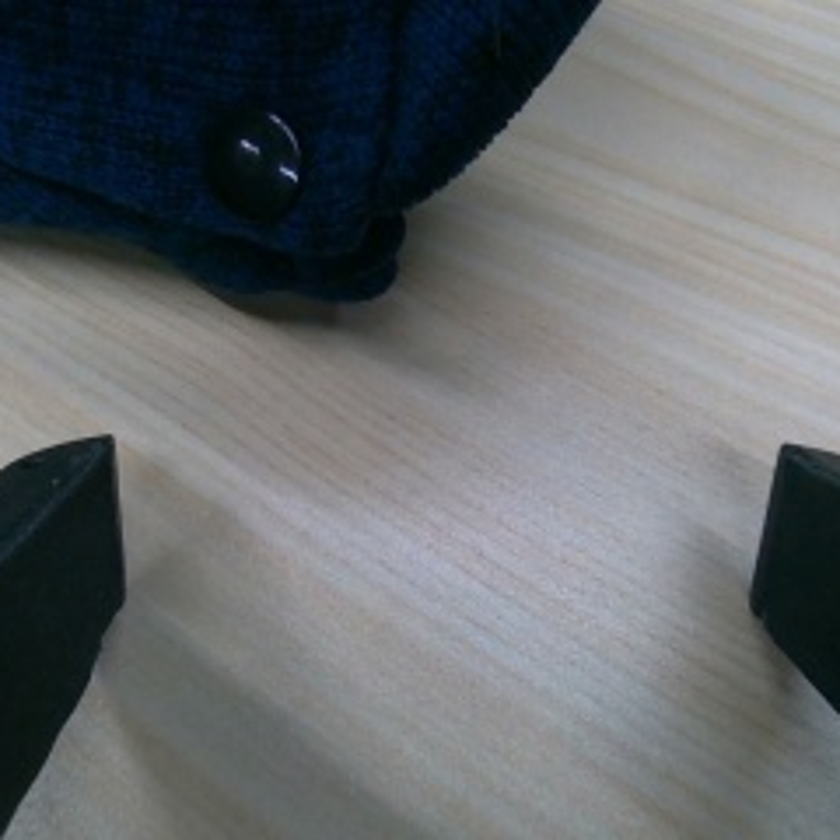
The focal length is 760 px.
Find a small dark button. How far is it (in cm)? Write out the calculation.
Position in the image: (253, 166)
Edges: (253, 113), (253, 218)
Span in the image = 218 - 113 = 105 px
Real span ≈ 1.3 cm
Distance = focal length · real span / span in the image = 760 · 1.3 / 105 = 9.4 cm
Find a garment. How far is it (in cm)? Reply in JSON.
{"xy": [15, 113], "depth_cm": 10.6}
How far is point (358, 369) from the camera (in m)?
0.118
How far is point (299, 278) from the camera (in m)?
0.116
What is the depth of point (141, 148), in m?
0.103
